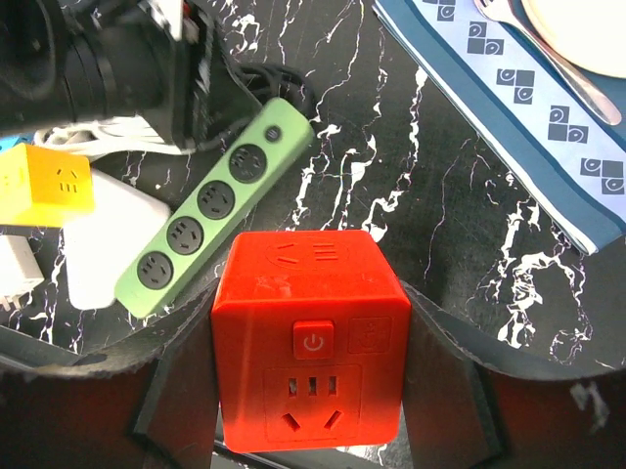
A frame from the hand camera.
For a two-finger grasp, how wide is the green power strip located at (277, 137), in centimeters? 4.9 cm
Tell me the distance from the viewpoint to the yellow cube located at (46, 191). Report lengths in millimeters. 327 mm
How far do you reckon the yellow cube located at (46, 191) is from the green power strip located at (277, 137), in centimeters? 20.5 cm
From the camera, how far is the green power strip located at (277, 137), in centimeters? 34.3 cm
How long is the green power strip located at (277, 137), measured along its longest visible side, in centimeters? 24.0 cm
